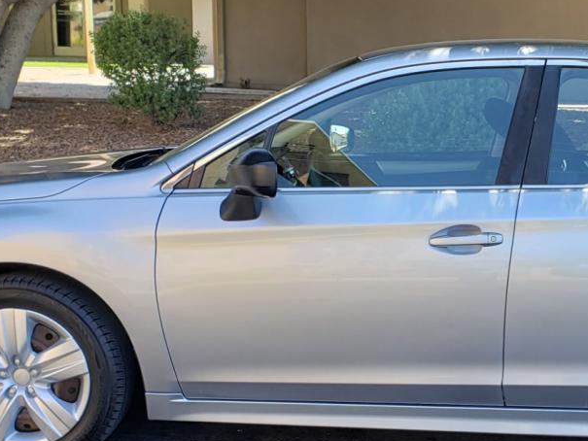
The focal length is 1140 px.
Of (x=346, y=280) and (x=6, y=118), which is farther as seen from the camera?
(x=6, y=118)

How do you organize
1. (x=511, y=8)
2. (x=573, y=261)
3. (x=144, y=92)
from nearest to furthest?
1. (x=573, y=261)
2. (x=144, y=92)
3. (x=511, y=8)

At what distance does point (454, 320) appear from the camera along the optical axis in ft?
14.2

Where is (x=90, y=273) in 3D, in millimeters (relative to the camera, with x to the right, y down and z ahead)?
(-779, 212, 4602)

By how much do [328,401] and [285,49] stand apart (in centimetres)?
1662

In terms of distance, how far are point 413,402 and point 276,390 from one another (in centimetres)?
55

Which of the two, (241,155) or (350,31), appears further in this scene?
(350,31)

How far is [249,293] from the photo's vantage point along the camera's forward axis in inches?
176

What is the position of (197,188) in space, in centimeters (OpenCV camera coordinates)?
(-37, -12, 463)

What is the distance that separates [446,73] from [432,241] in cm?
73

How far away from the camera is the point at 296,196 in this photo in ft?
14.8

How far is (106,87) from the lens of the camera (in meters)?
20.1

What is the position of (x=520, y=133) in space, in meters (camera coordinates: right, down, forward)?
(0.89, -0.34, 4.46)

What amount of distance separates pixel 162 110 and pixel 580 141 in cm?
897

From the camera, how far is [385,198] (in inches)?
174

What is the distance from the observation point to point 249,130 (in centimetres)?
466

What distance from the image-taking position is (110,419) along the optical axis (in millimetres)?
4679

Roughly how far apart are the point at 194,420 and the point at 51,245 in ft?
2.89

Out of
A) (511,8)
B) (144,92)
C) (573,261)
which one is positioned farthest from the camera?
(511,8)

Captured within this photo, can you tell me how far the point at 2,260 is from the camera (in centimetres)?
467

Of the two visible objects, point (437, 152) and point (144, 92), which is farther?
point (144, 92)

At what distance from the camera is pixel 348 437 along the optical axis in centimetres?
512

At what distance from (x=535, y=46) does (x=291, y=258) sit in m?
1.32
